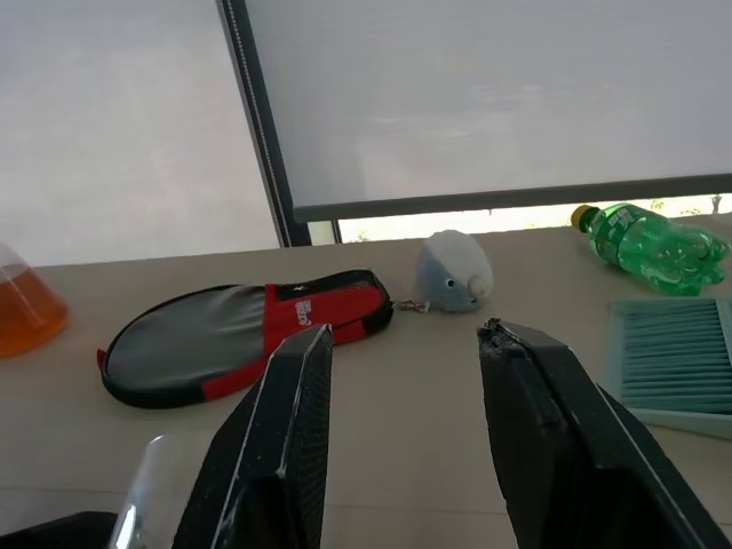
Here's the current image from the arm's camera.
Do you know how wide the small grey toy is? (in mm)
=> 71 mm
Find the distance between the small grey toy and the teal scoop. (in mm)
=> 176 mm
The small grey toy and the teal scoop: which one is nearer to the camera?
=> The teal scoop
